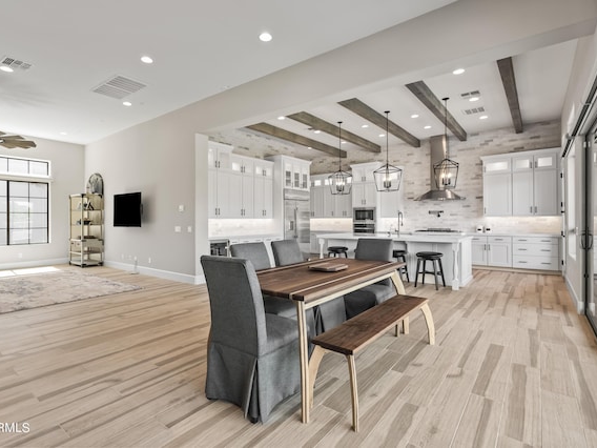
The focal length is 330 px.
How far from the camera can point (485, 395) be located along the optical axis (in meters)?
2.33

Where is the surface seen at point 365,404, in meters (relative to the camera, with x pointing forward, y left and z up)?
(2.21, -0.44, -1.19)

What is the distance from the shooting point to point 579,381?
2541 millimetres

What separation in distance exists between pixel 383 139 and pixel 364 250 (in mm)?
5492

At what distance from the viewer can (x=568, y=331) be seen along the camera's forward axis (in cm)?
362

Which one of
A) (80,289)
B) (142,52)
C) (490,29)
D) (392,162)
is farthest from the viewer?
(392,162)

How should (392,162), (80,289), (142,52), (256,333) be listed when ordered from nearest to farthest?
(256,333) → (142,52) → (80,289) → (392,162)

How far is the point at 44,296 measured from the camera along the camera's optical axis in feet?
17.1

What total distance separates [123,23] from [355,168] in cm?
705

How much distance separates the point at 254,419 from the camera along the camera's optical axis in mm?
1998

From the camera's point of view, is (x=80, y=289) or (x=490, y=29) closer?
(x=490, y=29)

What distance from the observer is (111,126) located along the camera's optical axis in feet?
24.7

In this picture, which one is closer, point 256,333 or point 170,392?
point 256,333

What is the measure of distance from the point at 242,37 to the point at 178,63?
120cm

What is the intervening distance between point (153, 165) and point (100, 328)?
4171 millimetres

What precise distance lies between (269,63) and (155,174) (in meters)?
3.82

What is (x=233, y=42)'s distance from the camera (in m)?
3.97

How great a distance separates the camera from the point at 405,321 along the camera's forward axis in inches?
140

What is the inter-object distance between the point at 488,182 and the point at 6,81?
9.48 metres

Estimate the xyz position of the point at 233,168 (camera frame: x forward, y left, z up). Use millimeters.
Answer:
(7717, 1513, 1288)

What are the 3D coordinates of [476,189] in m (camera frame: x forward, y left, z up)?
(8.31, -4.39, 0.84)

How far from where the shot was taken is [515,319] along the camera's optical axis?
13.3ft

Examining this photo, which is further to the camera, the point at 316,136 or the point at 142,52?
the point at 316,136
